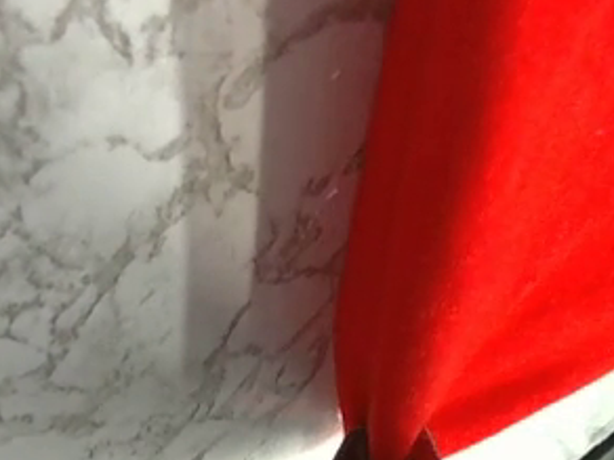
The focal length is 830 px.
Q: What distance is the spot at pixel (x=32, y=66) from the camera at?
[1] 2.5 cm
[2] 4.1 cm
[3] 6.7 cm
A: [3] 6.7 cm
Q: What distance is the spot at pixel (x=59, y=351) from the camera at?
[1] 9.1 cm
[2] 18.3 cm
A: [1] 9.1 cm
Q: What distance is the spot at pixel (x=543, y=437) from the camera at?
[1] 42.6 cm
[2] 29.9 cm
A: [2] 29.9 cm
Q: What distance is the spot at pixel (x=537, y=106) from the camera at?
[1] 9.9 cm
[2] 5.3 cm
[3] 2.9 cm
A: [1] 9.9 cm
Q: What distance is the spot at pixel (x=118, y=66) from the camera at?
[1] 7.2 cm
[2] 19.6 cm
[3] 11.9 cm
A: [1] 7.2 cm
